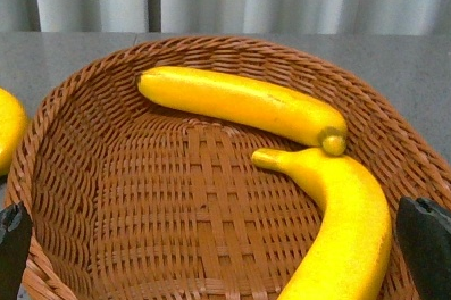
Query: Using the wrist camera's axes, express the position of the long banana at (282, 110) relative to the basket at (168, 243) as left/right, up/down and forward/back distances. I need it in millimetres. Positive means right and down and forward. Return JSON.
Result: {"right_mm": 89, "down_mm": -82, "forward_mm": 73}
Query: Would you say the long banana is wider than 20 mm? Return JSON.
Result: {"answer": true}
